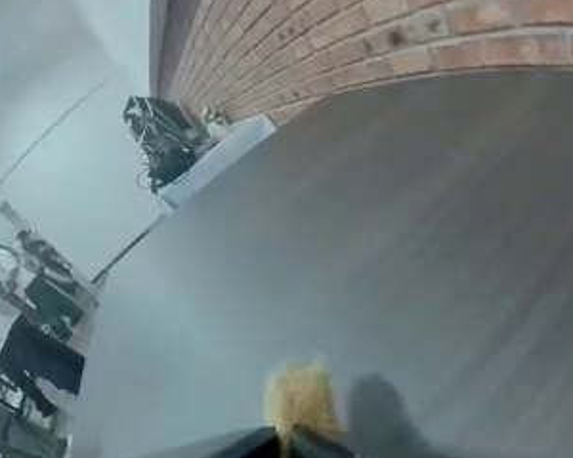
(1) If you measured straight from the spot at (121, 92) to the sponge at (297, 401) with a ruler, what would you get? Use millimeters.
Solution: 4143 millimetres
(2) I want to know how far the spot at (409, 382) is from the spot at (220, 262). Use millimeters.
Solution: 280 millimetres
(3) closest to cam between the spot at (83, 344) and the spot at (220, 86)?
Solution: the spot at (220, 86)
